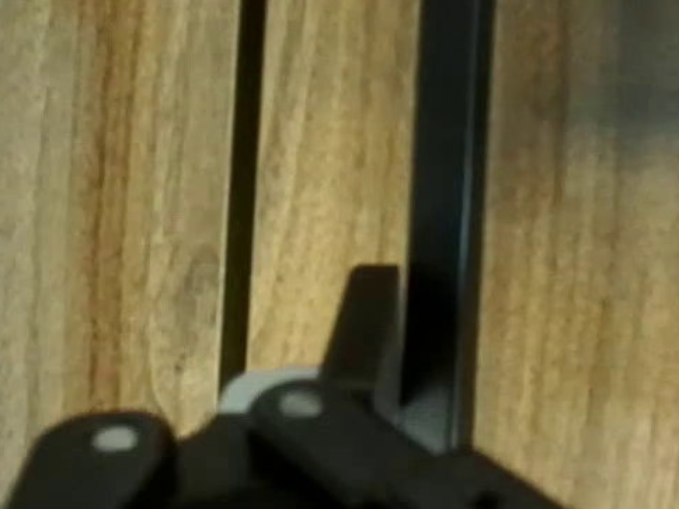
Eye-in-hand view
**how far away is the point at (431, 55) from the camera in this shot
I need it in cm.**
15.7

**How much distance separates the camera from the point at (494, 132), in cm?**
18.8

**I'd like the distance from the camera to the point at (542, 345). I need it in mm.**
186

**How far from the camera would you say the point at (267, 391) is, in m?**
0.120

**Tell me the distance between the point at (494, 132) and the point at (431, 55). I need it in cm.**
3.5

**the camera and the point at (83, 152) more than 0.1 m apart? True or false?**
True.

